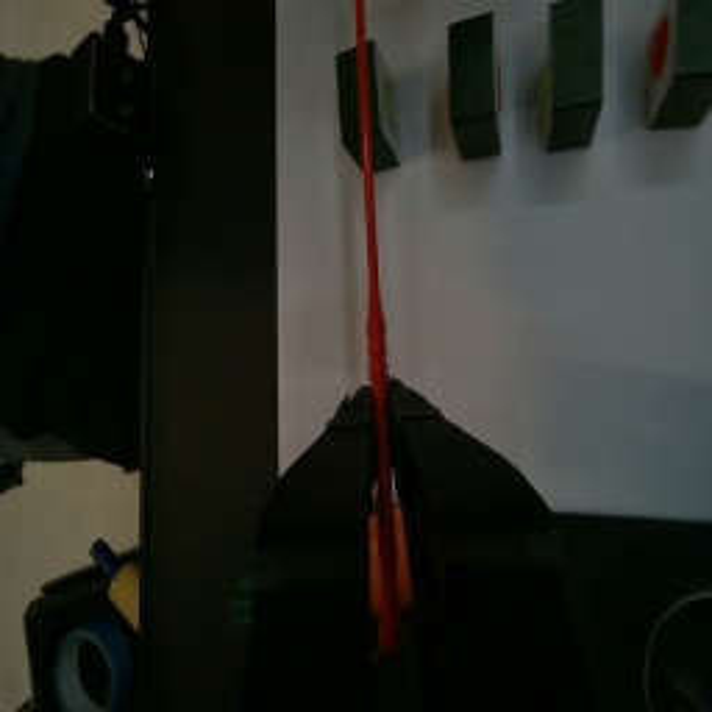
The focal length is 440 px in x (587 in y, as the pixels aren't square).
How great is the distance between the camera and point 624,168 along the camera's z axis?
20.3cm

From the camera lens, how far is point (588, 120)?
0.187 meters

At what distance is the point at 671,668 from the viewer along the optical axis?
0.614ft

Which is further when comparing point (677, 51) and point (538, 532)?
point (677, 51)

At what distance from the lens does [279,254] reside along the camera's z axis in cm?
26.7

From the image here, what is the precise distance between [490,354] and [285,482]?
6.19 inches

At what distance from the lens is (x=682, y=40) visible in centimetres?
16.7

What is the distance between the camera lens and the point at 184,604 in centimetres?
28.1

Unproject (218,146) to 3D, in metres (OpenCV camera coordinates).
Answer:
(-0.093, -0.105, 0.287)

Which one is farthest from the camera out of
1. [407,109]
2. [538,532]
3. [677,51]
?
[407,109]

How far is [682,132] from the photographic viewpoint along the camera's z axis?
0.195 metres

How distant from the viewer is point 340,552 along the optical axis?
0.236 feet

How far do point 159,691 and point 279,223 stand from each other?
0.796 ft

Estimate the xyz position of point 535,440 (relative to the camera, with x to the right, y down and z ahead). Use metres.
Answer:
(0.086, 0.031, 0.211)

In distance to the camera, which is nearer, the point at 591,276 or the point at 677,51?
the point at 677,51

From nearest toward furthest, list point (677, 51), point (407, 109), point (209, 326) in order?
point (677, 51), point (407, 109), point (209, 326)

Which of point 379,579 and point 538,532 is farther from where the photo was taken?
point 379,579

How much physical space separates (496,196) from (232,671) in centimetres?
25.9

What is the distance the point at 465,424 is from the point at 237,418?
0.459 ft

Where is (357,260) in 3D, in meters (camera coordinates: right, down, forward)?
(-0.001, -0.041, 0.249)

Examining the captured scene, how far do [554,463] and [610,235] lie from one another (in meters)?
0.085

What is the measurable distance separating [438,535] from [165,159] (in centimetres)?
30.1

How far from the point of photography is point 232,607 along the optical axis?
269 mm
